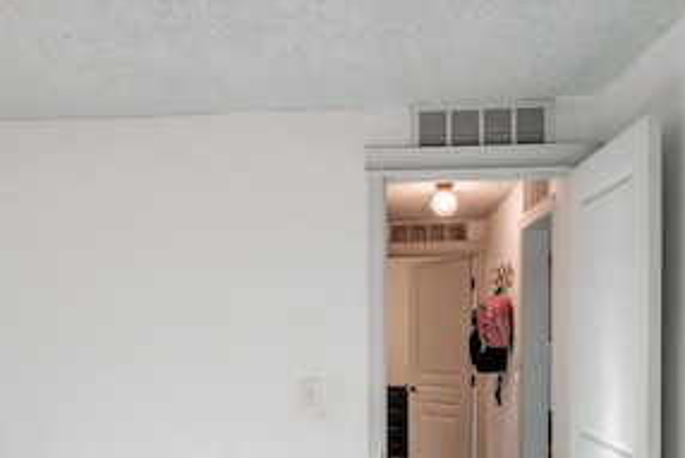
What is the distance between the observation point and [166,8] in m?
2.26

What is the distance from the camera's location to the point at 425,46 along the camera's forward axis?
2.64 metres

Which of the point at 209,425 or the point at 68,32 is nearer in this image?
the point at 68,32

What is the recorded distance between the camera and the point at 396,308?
832 cm

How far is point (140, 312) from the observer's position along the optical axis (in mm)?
3236

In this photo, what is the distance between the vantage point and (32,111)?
323 centimetres

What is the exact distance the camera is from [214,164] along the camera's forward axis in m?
3.31

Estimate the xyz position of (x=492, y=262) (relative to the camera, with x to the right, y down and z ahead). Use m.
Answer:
(1.15, 0.28, 6.02)

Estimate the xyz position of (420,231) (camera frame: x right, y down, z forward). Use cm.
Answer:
(65, 4, 665)

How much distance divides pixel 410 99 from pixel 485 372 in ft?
9.61

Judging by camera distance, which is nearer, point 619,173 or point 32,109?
point 619,173

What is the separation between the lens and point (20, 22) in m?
2.33

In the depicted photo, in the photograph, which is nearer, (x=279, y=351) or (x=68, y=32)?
(x=68, y=32)

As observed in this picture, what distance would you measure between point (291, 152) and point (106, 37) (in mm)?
1035

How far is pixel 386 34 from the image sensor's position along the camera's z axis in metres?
2.51

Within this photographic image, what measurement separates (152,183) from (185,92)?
1.60 feet

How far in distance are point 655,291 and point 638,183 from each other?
342 mm

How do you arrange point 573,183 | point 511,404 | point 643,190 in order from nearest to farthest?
point 643,190 < point 573,183 < point 511,404

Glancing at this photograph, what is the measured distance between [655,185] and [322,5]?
1.10m

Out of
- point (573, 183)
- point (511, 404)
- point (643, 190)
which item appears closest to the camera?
point (643, 190)

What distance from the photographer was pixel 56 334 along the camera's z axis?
3235 mm

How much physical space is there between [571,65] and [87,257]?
82.8 inches

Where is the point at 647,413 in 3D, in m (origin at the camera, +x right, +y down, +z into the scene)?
(0.89, 0.55, 2.24)
